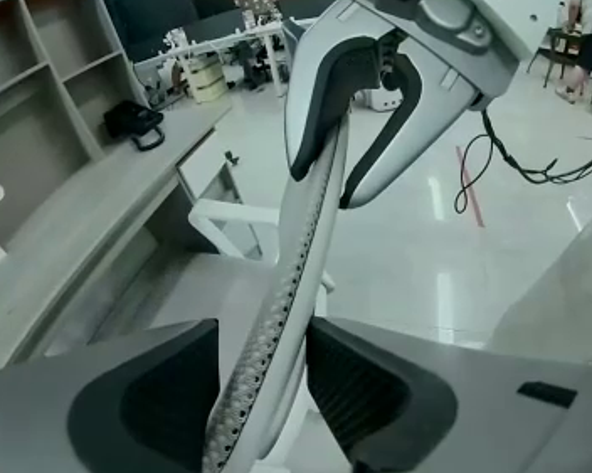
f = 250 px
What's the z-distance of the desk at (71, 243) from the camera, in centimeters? Around 41.8 centimeters.
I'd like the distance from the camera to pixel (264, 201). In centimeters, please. Around 150.2 centimeters.
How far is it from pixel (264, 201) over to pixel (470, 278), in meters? Around 1.128 meters.
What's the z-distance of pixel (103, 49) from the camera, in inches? Around 22.7 inches.
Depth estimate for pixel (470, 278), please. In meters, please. Around 0.985 meters.
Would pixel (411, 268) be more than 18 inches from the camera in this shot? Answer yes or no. Yes.
